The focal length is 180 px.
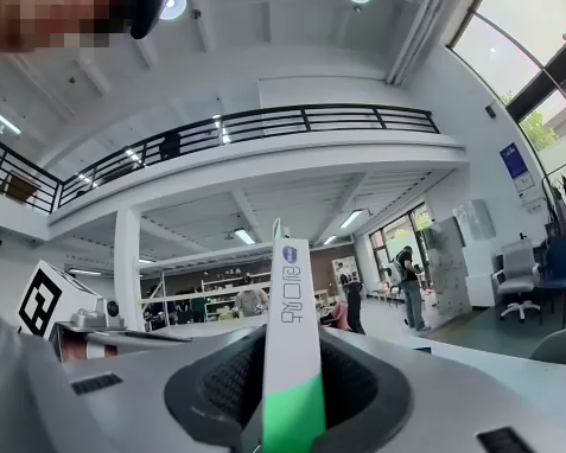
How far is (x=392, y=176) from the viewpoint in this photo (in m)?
3.067

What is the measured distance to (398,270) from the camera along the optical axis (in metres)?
2.977

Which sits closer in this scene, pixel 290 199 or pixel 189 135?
pixel 189 135

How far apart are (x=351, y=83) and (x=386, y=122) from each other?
1.451 meters

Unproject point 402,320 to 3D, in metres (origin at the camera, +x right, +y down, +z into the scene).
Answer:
(2.650, 2.063, 3.182)

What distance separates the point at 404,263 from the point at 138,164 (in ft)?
16.983

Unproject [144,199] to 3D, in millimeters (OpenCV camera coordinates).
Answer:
(-1774, -363, 1978)

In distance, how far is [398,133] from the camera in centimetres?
220.9

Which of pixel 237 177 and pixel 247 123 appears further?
pixel 247 123

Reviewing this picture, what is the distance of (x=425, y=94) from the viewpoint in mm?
2717

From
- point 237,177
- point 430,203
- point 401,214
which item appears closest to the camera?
point 237,177

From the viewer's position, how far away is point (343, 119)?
2713mm

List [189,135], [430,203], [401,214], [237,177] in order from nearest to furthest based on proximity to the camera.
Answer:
1. [237,177]
2. [189,135]
3. [430,203]
4. [401,214]

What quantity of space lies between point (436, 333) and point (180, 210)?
4.856m

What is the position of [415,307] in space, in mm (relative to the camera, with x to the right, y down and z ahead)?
(2517, 1514, 2701)

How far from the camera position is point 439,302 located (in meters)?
2.822

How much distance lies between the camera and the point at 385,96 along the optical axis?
122.48 inches

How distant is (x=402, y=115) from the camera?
2.769m

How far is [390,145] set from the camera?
223.3 cm

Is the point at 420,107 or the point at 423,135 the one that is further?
the point at 420,107

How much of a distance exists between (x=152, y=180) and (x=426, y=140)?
13.108 ft

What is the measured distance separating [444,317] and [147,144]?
6.543 metres

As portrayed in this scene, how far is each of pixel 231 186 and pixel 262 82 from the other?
2795 mm
